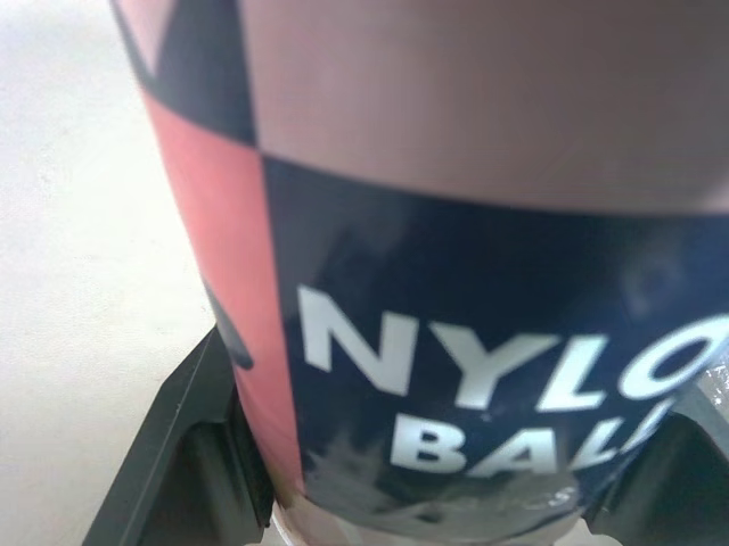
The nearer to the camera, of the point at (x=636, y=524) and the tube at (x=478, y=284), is the tube at (x=478, y=284).
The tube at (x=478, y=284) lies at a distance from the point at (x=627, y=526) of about 54mm.
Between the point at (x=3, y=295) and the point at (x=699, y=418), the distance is 147mm.
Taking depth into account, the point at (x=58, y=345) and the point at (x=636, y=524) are 125mm apart.
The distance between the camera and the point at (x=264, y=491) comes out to 68mm.
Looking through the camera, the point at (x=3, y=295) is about 111mm away.
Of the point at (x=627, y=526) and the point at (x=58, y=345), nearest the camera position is the point at (x=627, y=526).
